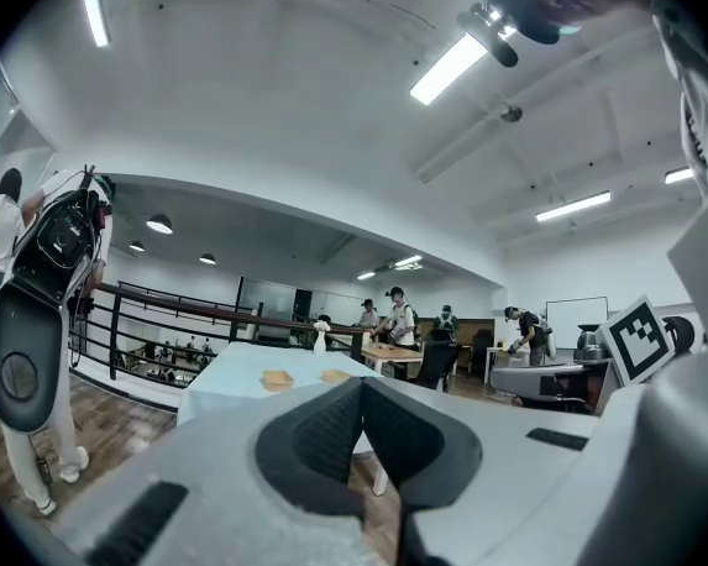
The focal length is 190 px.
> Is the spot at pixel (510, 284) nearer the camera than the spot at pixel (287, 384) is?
no
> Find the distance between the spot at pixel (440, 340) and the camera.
1.63 meters
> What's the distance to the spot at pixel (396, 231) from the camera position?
2.34 meters
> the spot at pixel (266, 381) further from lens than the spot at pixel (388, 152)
no
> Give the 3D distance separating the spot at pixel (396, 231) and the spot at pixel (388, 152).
1.41 meters
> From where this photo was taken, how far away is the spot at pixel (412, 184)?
2.68 meters
